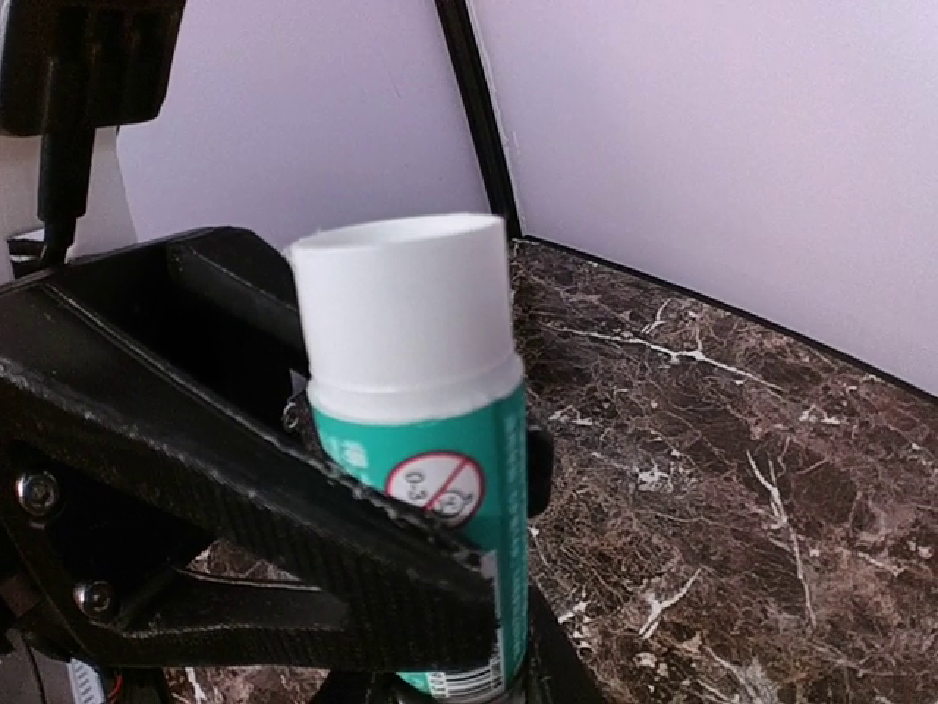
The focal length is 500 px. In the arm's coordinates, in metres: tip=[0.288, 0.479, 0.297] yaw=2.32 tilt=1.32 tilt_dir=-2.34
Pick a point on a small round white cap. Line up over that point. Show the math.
Small round white cap: at (405, 299)
Spot straight below the gripper: (457, 608)
Error right in the image: about 0.014 m (measured parallel to the ground, though from here the point appears left of the landing spot)
Error up in the image: about -0.002 m
Image right, in the arm's axes = (cos(yaw), sin(yaw)) = (cos(2.32), sin(2.32)) = (-0.681, 0.732)
Image up, in the arm's axes = (-sin(yaw), cos(yaw)) = (-0.732, -0.681)
Move = error right * image right + error up * image up = 0.014 * (-0.681, 0.732) + (-0.002) * (-0.732, -0.681) = (-0.008, 0.012) m
Target = tip + move = (0.288, 0.479) + (-0.008, 0.012) = (0.280, 0.491) m
Length of the move = sqrt((-0.008)^2 + 0.012^2) = 0.014 m
Lined up to begin with (within 0.02 m)? 0.014 < 0.02, so yes
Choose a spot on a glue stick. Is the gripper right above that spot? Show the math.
Glue stick: at (415, 392)
Spot straight below the gripper: (457, 608)
Error right in the image: about 0.012 m (measured parallel to the ground, though from here the point appears left of the landing spot)
Error up in the image: about -0.006 m (measured parallel to the ground, though from here the point appears above the landing spot)
Image right, in the arm's axes = (cos(yaw), sin(yaw)) = (cos(2.32), sin(2.32)) = (-0.681, 0.732)
Image up, in the arm's axes = (-sin(yaw), cos(yaw)) = (-0.732, -0.681)
Move = error right * image right + error up * image up = 0.012 * (-0.681, 0.732) + (-0.006) * (-0.732, -0.681) = (-0.004, 0.013) m
Target = tip + move = (0.288, 0.479) + (-0.004, 0.013) = (0.284, 0.492) m
Length of the move = sqrt((-0.004)^2 + 0.013^2) = 0.014 m
Lined up (within 0.02 m)? 0.014 < 0.02, so yes
